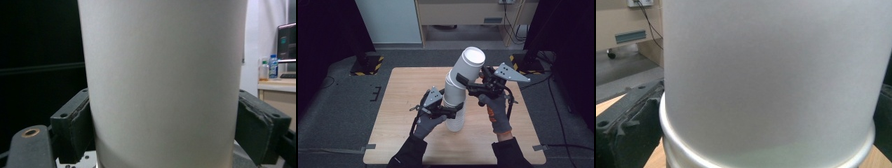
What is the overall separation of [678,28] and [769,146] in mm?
39

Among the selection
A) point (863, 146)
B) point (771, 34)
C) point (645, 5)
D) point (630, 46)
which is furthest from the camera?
point (630, 46)

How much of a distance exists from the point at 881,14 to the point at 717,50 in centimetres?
3.8

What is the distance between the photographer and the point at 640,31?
1.420 m

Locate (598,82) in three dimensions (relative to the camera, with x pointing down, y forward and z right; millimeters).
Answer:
(-7, 1475, -1132)

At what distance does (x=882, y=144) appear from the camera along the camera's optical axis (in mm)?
79

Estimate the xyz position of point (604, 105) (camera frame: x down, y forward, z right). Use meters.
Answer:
(0.047, 0.420, -0.306)

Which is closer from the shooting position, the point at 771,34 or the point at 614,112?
the point at 771,34

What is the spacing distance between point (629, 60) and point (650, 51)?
0.731 ft

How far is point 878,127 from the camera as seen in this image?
7.9cm

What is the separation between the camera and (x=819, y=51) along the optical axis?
0.044m

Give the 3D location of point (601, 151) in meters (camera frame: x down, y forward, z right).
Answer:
(0.021, 0.061, -0.045)

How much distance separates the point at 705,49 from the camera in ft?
0.154

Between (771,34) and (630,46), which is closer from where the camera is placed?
(771,34)

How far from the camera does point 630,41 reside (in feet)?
4.610

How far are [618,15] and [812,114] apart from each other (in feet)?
5.129

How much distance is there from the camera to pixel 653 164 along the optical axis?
0.315 meters

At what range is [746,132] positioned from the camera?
5.1 centimetres

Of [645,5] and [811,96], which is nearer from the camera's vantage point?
[811,96]

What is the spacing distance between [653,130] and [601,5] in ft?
4.851

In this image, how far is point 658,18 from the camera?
1.476 meters

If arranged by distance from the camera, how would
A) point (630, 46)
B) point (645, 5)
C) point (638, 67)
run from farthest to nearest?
point (630, 46)
point (638, 67)
point (645, 5)

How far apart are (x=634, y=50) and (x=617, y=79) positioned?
0.595 m
